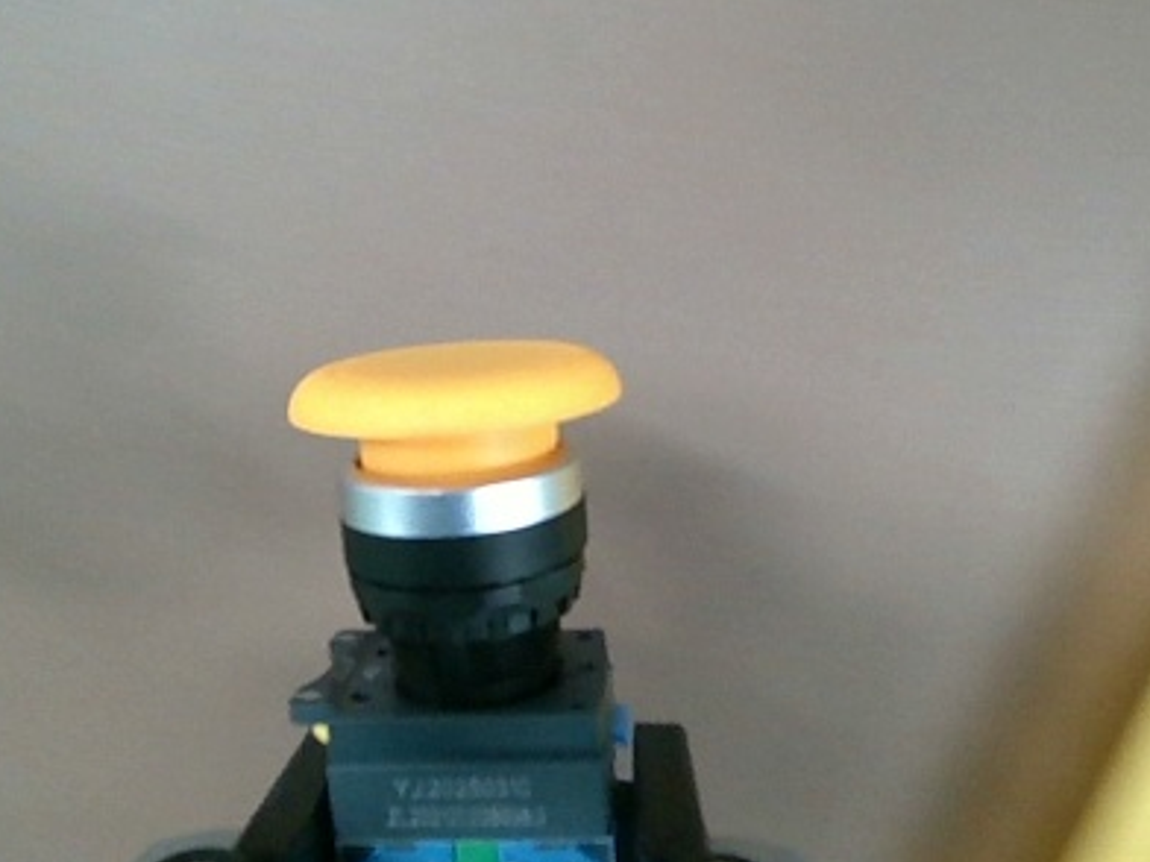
Measured from the camera, the yellow button near (467, 411) is 13.0 cm away.
The longest visible dimension of the yellow button near (467, 411) is 3.8 cm.
